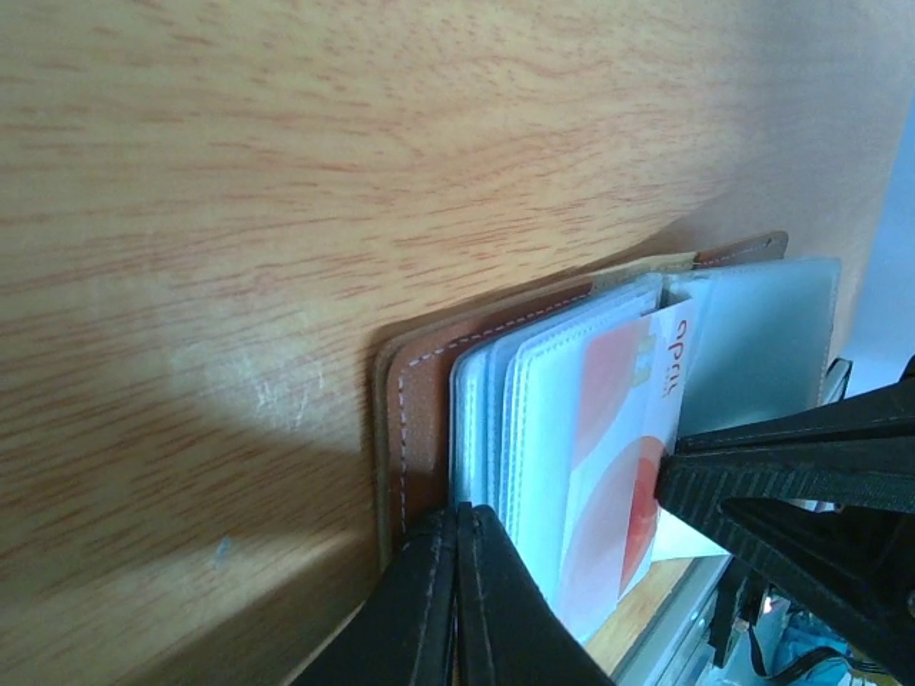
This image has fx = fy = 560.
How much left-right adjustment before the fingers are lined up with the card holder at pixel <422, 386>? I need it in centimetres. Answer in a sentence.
The sideways correction needed to align the end effector with the card holder at pixel <422, 386> is 0.5 cm to the left.
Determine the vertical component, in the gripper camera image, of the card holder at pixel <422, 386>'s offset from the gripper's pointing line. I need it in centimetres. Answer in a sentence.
The up/down move of the end effector in its own frame that lines it up with the card holder at pixel <422, 386> is 2.8 cm up.
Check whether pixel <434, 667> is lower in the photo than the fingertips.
Yes.
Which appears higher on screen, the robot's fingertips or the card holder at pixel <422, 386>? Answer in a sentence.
In the image, the card holder at pixel <422, 386> appears higher than the robot's fingertips.
